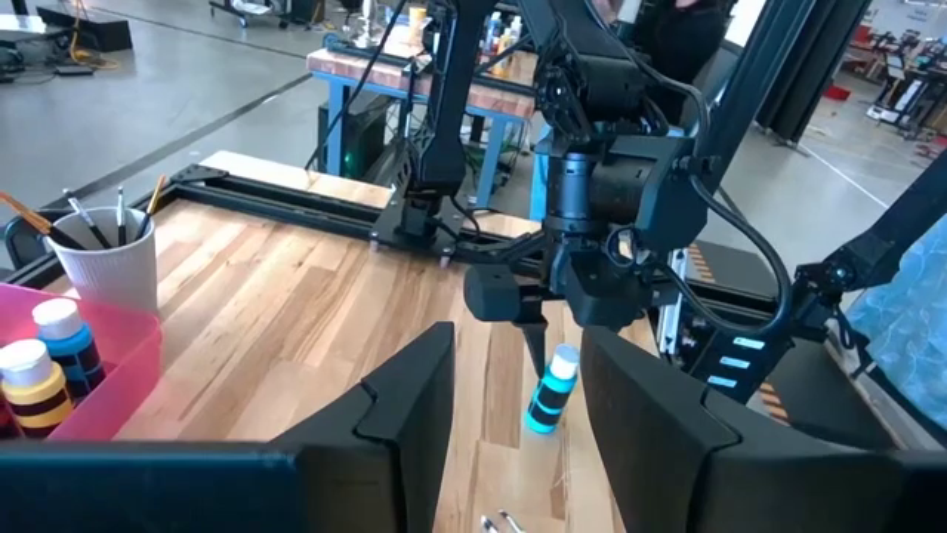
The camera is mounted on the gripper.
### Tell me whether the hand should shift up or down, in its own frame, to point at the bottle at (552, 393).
Move down.

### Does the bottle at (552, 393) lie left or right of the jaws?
Should be right.

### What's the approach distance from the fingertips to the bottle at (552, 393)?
29.8 cm.

